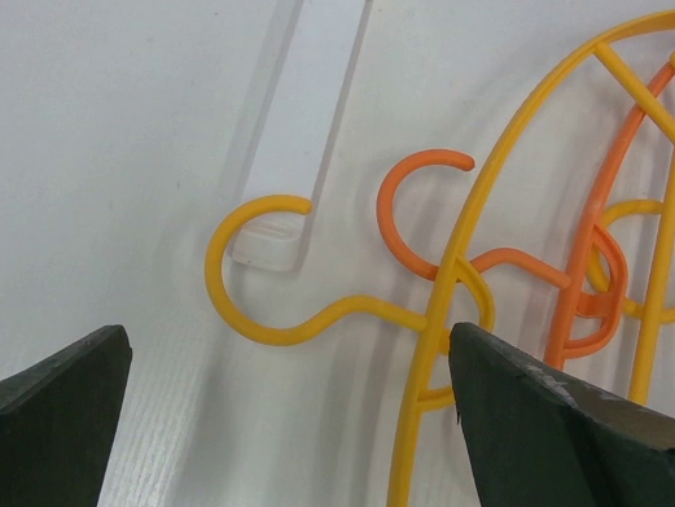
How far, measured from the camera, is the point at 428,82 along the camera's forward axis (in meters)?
0.287

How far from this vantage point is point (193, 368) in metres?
0.230

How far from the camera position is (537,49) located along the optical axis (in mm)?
300

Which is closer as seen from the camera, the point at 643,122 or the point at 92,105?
the point at 92,105

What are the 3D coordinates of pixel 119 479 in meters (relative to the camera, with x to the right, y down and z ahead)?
(-0.086, 0.089, 0.213)

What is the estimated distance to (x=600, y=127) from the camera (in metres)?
0.289

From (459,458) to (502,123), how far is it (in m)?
0.160

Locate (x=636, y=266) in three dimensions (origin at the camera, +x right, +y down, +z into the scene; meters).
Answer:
(0.137, 0.006, 0.267)

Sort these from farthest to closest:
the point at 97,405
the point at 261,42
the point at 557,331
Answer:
the point at 261,42, the point at 557,331, the point at 97,405

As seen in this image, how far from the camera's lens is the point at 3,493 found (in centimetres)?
7.8

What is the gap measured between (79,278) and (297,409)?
11.0 cm

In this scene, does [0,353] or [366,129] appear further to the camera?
[366,129]

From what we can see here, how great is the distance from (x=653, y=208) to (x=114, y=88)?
26.2 centimetres

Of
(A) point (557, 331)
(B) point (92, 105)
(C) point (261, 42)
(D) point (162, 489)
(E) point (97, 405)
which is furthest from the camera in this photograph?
(C) point (261, 42)

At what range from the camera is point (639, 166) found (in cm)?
28.4

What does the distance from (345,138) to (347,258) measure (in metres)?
0.061

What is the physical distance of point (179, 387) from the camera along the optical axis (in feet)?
0.743

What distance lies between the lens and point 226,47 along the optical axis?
28.0 centimetres

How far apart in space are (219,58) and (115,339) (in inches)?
7.38

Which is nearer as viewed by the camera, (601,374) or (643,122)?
(601,374)

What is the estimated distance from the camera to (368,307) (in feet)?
0.719

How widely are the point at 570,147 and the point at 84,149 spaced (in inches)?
9.20

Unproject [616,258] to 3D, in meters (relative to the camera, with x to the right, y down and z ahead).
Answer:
(0.121, 0.002, 0.253)
